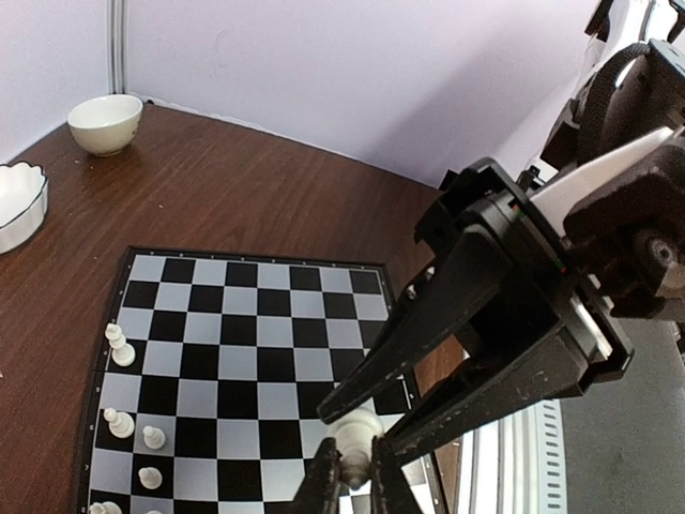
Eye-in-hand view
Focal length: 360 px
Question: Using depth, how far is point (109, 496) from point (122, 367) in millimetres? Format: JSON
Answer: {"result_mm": 103}

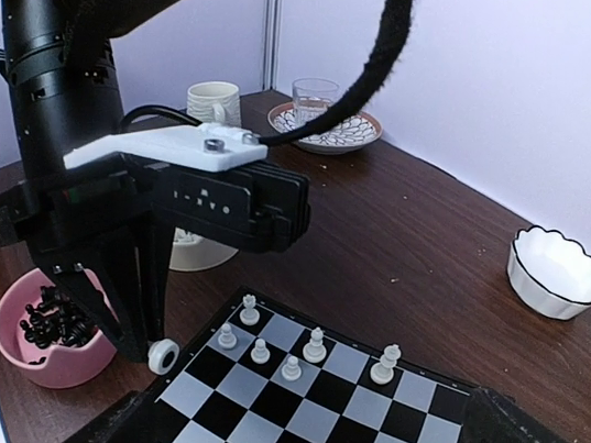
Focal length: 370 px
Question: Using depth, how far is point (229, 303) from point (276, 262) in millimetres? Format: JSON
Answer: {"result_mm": 90}

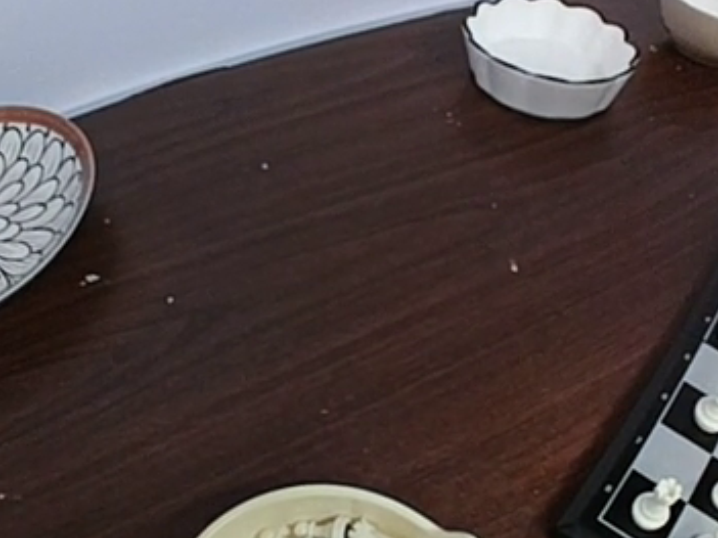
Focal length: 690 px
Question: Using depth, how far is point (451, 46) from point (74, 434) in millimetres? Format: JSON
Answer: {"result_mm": 434}

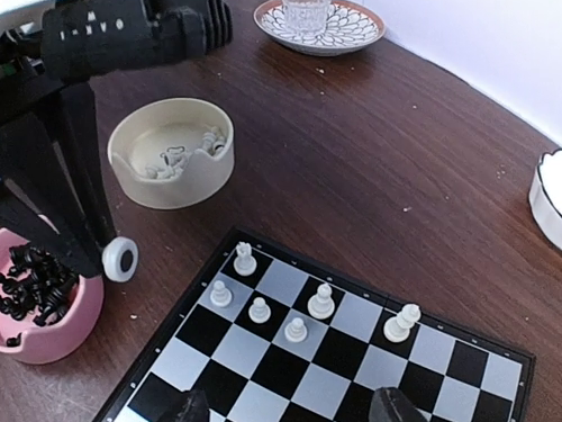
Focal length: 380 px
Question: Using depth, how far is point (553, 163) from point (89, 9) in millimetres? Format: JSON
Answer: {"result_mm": 466}

